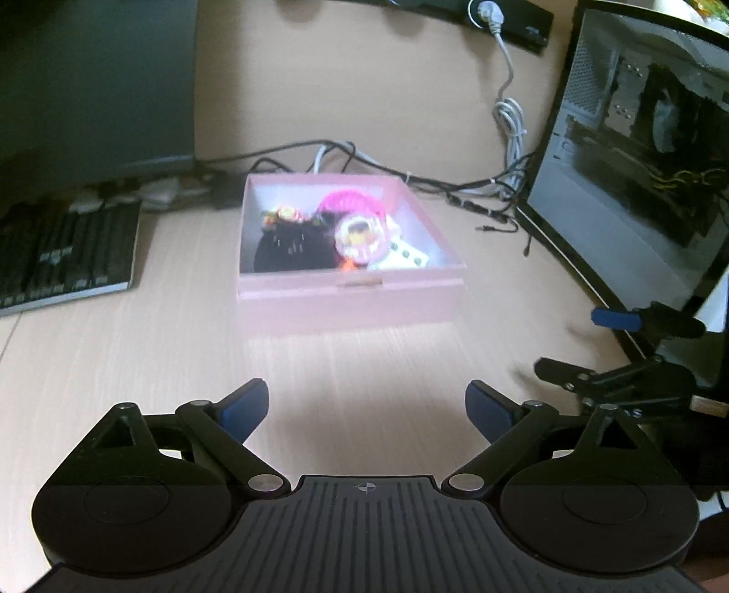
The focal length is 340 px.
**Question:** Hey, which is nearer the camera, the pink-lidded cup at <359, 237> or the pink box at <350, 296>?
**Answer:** the pink box

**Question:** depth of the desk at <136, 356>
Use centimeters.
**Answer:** 24.8 centimeters

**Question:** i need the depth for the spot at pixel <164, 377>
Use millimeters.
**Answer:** 241 millimeters

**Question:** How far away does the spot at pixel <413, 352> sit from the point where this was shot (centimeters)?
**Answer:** 30.1 centimeters

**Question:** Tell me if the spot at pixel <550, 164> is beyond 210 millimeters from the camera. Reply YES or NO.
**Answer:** YES

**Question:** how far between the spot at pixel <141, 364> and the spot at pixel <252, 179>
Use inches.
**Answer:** 9.7 inches

